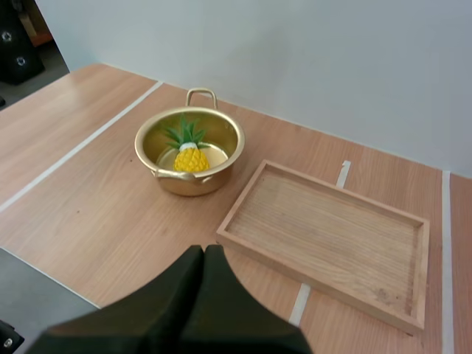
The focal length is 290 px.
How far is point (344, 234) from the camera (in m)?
0.41
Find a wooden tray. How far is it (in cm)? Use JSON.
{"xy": [328, 239], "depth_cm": 39.9}
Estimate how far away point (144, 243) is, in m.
0.40
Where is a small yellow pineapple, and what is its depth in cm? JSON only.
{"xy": [190, 156], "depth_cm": 43.8}
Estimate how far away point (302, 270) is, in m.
0.35
